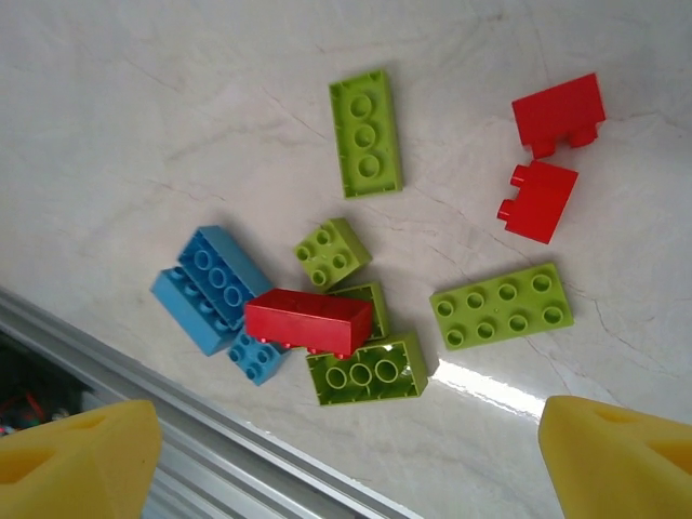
Q: With y growing downward, would a filter keeping objects whose y is greater than the y of the lime green brick at pixel (522, 303) keep the red lego at pixel (566, 110)?
A: no
Q: When handing tools across in bottom-to-top image order, which of the red lego at pixel (566, 110) or the lime green brick at pixel (522, 303) passes over last?
A: the red lego
